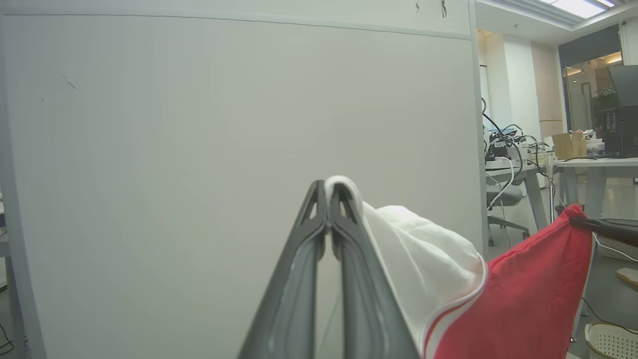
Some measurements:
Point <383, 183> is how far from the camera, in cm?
68.7 cm
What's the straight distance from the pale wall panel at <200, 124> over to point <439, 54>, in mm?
713 mm
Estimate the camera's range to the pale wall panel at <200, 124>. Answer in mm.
555 mm
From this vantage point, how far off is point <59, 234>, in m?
0.477 m
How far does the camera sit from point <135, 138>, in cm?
51.9 cm
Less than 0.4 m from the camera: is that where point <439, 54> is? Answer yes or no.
no
